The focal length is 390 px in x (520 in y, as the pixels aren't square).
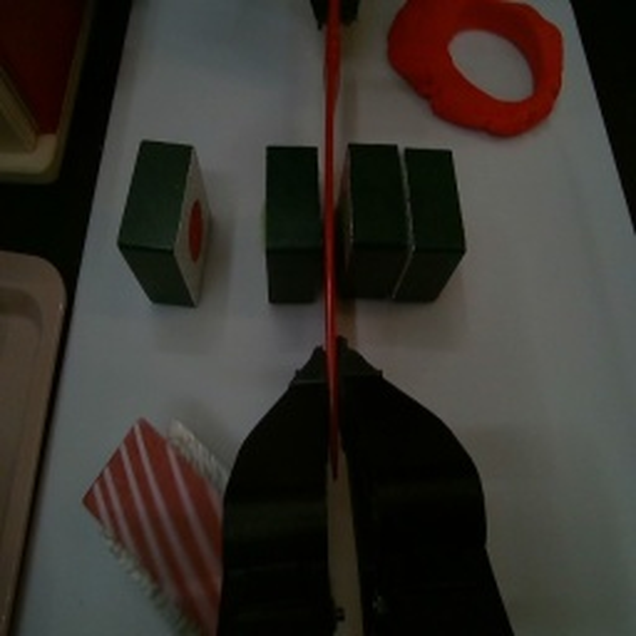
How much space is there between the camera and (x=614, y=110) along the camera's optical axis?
0.21 metres

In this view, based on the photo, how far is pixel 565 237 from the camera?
0.626 ft

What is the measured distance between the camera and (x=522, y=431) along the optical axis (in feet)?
0.55

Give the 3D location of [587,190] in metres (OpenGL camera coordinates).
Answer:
(0.138, 0.050, -0.199)

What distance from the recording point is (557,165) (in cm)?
20.1

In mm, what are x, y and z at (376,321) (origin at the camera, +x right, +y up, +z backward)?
(25, -1, -172)

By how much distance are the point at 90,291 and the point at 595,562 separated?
0.23m

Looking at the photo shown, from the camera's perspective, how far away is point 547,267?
186 mm

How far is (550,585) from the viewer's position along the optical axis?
0.15 metres

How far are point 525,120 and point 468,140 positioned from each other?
0.03m

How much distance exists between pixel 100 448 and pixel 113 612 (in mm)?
45

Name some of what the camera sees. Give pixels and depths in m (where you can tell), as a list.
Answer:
- white cutting board (532, 376): 0.172 m
- thin red knife (331, 177)

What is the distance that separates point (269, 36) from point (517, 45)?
0.14 meters

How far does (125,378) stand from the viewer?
0.521ft

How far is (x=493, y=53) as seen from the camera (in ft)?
0.71
